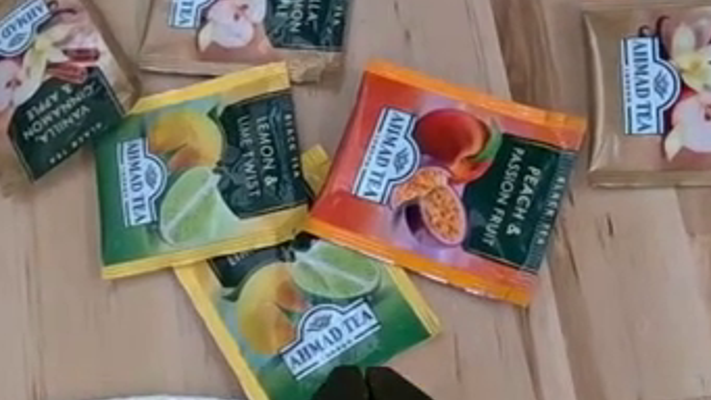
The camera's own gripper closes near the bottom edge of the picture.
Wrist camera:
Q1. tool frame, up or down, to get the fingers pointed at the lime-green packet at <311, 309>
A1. Down.

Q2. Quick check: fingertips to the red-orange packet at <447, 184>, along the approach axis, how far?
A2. 4.8 inches.

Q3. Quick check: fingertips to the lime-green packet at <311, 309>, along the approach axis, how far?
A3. 4.2 inches.

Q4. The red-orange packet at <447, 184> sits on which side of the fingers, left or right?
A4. Right.

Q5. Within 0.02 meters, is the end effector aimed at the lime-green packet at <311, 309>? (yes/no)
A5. No.

